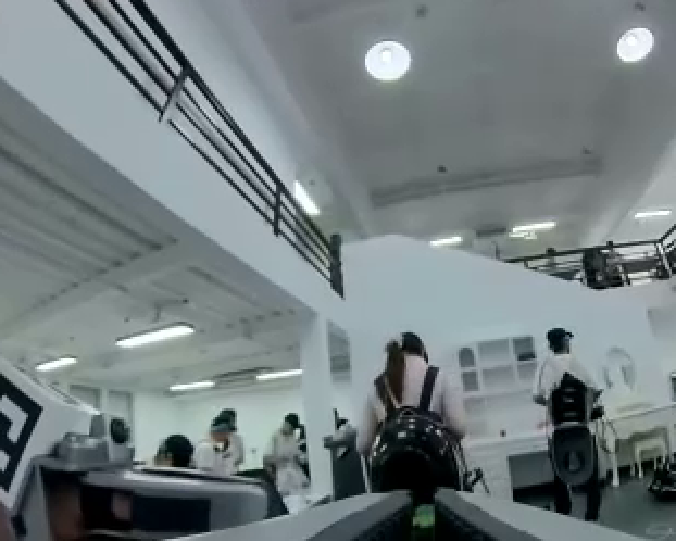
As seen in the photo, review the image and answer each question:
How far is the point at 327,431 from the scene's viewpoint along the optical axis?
9.826 feet

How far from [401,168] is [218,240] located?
5.243 metres

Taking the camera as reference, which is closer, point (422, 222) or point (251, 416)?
point (251, 416)

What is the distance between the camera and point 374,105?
5.398m

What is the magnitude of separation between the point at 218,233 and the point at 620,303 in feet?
14.599

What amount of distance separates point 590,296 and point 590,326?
0.418m

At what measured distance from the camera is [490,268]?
3876 mm

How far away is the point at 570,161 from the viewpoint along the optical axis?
235.02 inches

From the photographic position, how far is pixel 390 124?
5743 mm

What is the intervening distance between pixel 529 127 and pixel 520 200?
2.273m

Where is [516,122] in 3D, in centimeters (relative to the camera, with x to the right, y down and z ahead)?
(309.0, -286.0, 535.9)

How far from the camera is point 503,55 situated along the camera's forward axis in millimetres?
4271

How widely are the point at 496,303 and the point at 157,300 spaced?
383.6 cm

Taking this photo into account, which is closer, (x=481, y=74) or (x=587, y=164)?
(x=481, y=74)

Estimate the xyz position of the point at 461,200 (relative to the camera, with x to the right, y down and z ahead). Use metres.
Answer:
(2.832, -1.718, 7.404)

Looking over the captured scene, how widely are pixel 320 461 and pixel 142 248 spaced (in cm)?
244.6

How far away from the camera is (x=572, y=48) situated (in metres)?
3.857

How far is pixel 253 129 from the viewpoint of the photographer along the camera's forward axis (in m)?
3.723

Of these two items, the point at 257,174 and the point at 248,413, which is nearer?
the point at 257,174

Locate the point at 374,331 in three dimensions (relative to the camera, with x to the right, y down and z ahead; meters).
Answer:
(0.442, 0.741, 3.978)

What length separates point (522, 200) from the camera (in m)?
7.209

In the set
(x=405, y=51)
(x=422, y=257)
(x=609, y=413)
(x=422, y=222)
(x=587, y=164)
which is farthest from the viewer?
(x=422, y=222)

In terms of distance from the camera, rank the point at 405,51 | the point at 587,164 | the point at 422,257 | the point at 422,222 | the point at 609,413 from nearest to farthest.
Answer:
the point at 609,413, the point at 405,51, the point at 422,257, the point at 587,164, the point at 422,222
